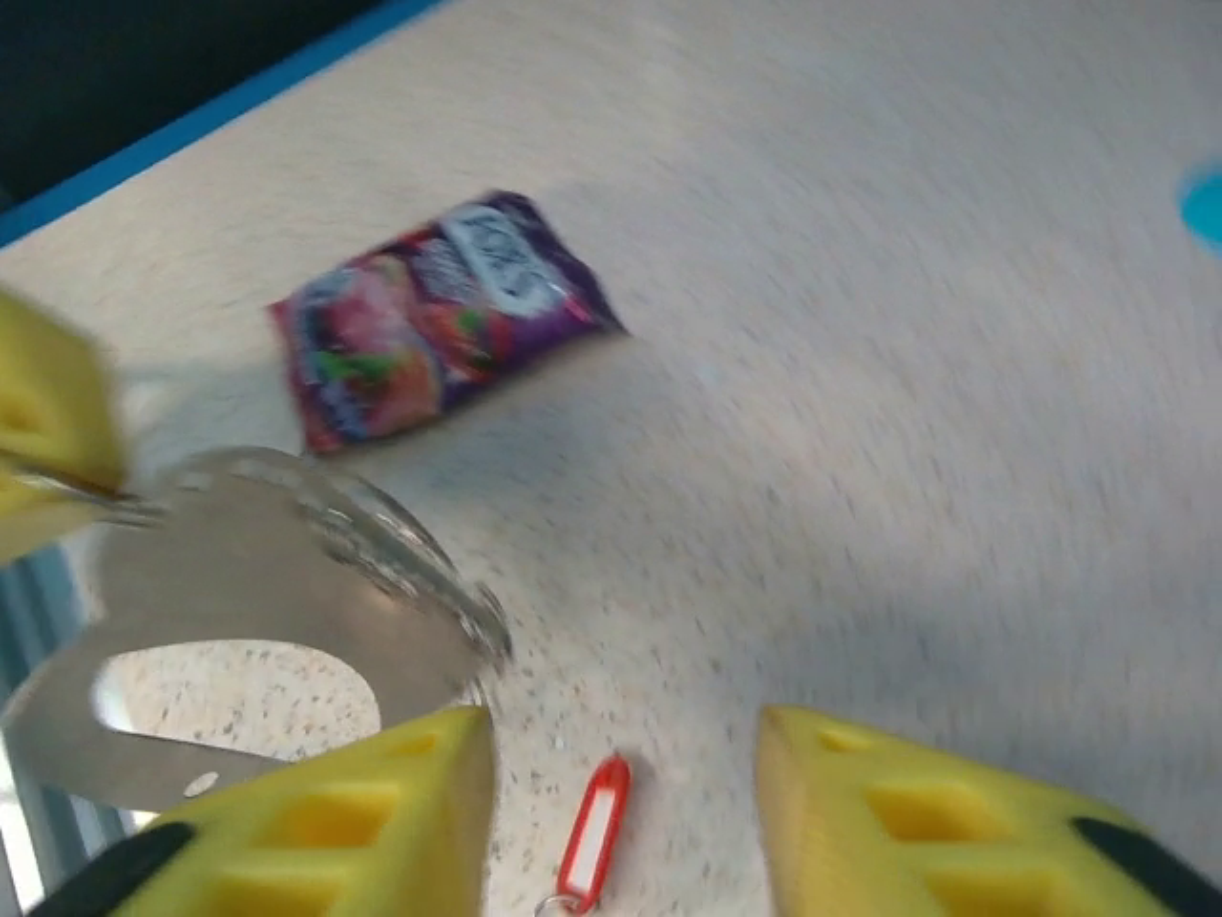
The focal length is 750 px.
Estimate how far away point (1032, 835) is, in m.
0.06
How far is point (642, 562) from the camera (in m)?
0.30
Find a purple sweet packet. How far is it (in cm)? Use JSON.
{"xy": [440, 314], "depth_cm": 36.1}
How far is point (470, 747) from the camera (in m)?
0.08
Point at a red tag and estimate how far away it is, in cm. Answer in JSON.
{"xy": [600, 816], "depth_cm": 24.5}
